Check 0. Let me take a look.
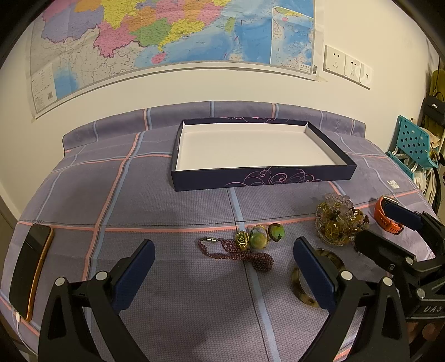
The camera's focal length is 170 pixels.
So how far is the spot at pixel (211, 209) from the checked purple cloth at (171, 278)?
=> 9.1 cm.
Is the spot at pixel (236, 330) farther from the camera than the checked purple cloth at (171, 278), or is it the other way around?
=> The checked purple cloth at (171, 278).
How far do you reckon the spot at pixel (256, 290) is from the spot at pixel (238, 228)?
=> 7.0 cm.
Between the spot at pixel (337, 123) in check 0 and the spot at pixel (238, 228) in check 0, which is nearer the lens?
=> The spot at pixel (238, 228) in check 0.
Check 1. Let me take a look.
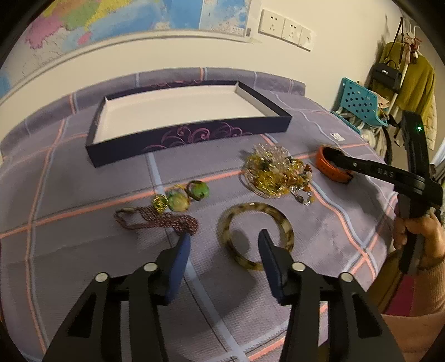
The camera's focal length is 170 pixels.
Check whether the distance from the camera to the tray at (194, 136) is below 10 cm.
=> No.
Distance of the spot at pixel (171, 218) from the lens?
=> 13.8 cm.
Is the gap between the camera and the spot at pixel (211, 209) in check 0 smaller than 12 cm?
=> No.
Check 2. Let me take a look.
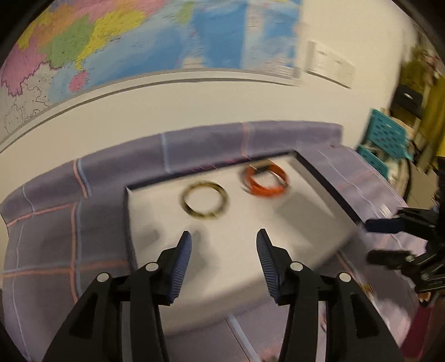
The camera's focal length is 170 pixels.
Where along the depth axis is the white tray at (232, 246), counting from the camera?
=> 19.4 cm.
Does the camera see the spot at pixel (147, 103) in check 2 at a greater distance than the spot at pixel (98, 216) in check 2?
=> Yes.
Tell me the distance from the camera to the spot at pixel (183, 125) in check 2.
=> 29.1 cm.
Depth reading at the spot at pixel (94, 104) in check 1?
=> 27.6 cm.
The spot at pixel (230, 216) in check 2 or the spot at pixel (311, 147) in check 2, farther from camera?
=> The spot at pixel (311, 147) in check 2.
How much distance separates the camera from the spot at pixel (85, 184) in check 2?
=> 23.8 cm.
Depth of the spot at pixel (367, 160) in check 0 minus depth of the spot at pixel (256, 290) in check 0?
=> 17.7 cm.
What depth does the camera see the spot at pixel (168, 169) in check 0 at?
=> 25.0 cm.
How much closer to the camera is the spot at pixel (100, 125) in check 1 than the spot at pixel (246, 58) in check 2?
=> 3.5 cm.
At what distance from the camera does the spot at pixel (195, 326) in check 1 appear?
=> 8.8 cm.
